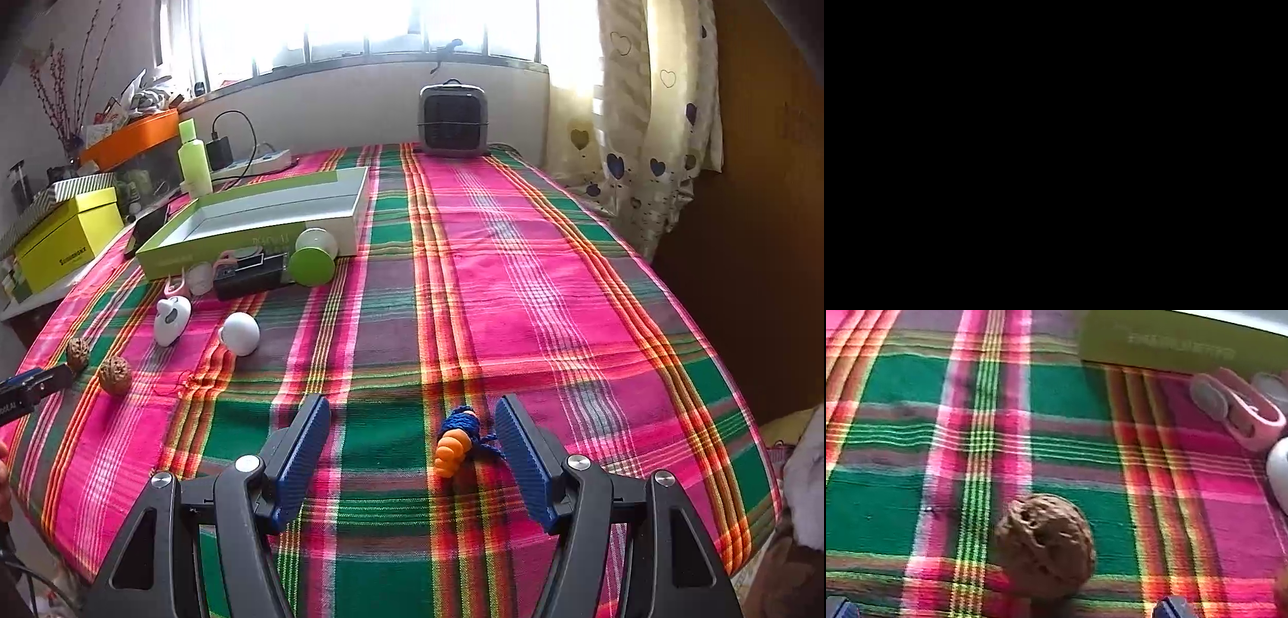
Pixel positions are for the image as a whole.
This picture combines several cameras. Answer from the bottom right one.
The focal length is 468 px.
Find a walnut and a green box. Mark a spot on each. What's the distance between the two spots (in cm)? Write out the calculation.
Walnut: at (1045, 546), depth ≈ 12.8 cm
Green box: at (1164, 337), depth ≈ 21.1 cm
Difference across the image ≈ 11.0 cm
Depth difference = 21.1 - 12.8 = 8.3 cm
Straight-line distance = √(difference across the image² + depth difference²) = √(11.0² + 8.3²) = 13.8 cm
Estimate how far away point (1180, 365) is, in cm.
22.3
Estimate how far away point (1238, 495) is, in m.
0.176
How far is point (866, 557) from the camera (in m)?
0.146
